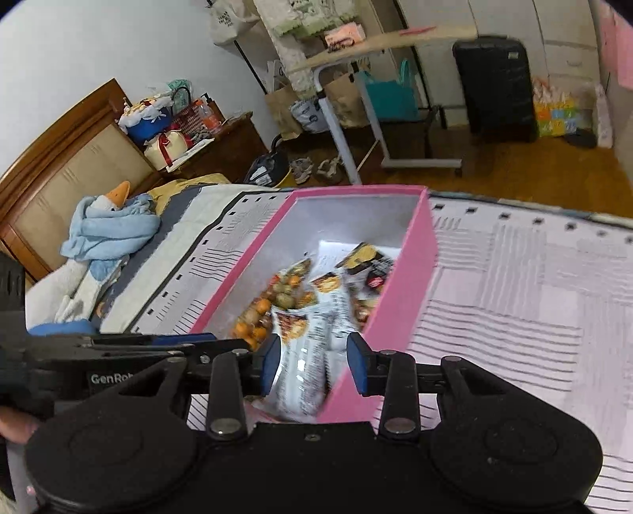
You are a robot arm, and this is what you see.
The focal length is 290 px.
Depth of the spot at (75, 222) from the viewer?
roughly 72.7 centimeters
quick check: the spot at (516, 177) or the spot at (308, 354) closer to cam?
the spot at (308, 354)
Measure the straight-line distance from the spot at (75, 222) to the spot at (364, 503).
roughly 104.9 centimeters
